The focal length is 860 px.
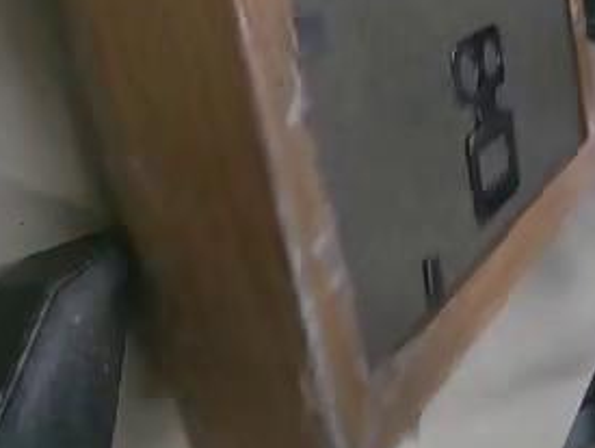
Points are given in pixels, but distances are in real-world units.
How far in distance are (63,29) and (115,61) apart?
1.3 centimetres

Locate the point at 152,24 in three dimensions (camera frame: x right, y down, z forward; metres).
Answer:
(-0.014, -0.019, 0.083)

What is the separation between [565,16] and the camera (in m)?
0.162

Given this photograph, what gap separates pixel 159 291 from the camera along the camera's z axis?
9.4cm

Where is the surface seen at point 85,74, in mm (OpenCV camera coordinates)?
(-23, -16, 91)

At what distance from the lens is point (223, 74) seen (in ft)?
0.264

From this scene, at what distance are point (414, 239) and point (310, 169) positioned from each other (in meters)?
0.029

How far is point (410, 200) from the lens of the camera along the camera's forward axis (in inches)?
4.33

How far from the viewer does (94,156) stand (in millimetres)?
100

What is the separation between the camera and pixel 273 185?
82 mm

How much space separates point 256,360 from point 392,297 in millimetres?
21

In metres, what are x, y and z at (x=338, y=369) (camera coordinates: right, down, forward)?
(0.004, 0.015, 0.091)

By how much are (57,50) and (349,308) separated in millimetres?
43

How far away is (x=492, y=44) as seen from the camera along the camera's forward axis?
0.441 feet

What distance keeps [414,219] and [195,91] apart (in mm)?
40

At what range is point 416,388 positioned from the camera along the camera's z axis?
0.108 m

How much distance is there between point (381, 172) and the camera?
4.07 inches

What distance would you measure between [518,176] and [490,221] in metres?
0.014
